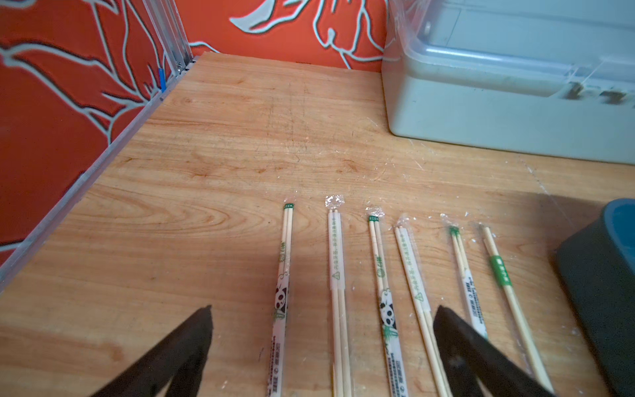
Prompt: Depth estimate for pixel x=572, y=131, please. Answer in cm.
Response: Approx. 27.5 centimeters.

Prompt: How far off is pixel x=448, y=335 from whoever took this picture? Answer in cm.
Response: Approx. 7.9 centimeters.

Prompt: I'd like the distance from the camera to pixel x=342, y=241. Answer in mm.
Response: Approx. 222 millimeters.

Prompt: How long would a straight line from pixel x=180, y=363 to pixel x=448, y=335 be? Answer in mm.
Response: Approx. 95 millimeters.

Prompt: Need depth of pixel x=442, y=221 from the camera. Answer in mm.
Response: Approx. 246 millimeters.

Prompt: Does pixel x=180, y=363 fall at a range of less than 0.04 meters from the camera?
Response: No.

